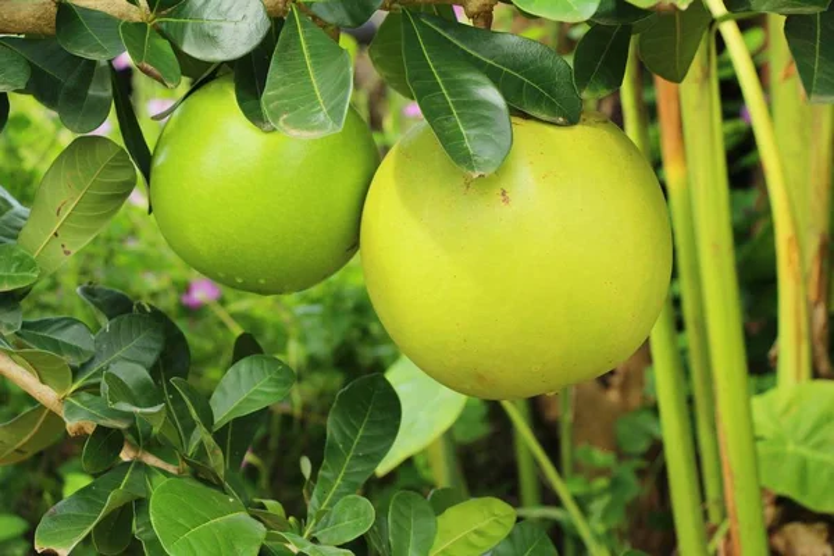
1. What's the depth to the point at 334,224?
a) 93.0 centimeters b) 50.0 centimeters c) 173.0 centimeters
a
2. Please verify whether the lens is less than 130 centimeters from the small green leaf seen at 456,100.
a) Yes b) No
a
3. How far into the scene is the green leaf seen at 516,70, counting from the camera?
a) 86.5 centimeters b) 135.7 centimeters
a
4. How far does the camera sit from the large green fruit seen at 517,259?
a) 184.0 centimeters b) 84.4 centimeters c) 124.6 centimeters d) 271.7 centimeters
b
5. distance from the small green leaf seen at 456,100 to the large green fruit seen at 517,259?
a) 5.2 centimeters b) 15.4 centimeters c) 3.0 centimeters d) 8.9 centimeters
d
